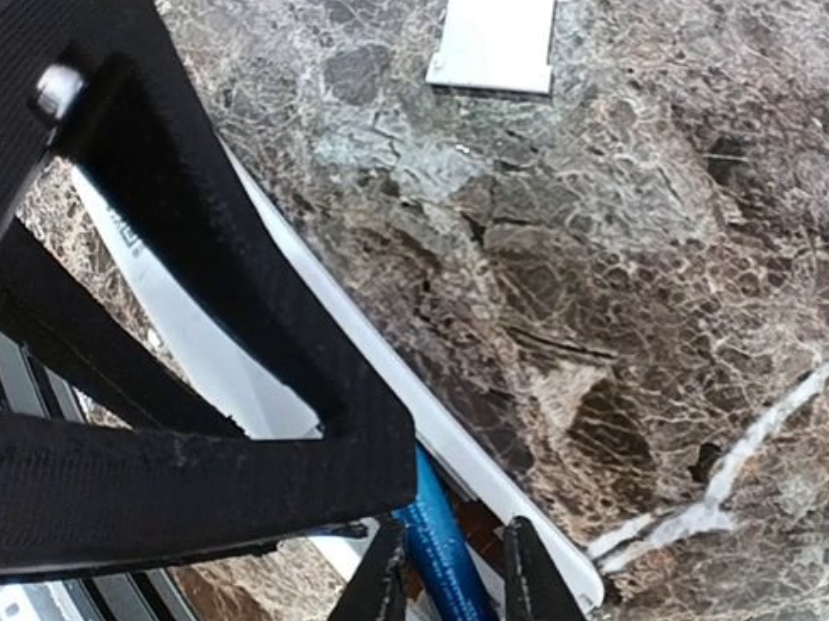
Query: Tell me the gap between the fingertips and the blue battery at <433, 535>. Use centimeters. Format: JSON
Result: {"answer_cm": 0.5}
